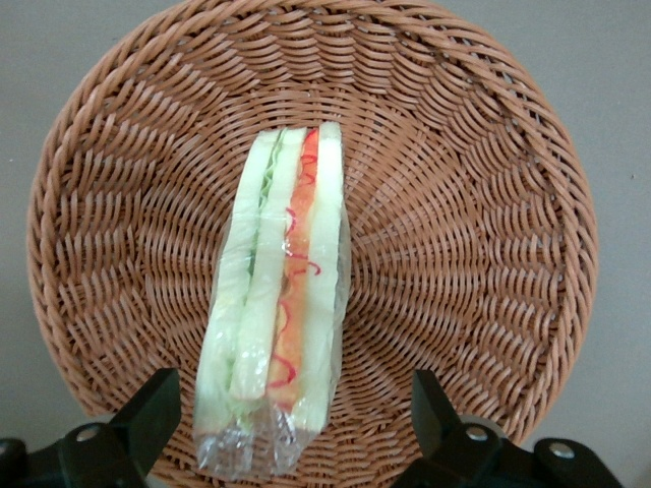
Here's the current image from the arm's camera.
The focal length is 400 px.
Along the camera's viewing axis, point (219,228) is 0.24 metres out.
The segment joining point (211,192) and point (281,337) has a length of 0.12 metres.
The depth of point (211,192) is 0.23 metres.
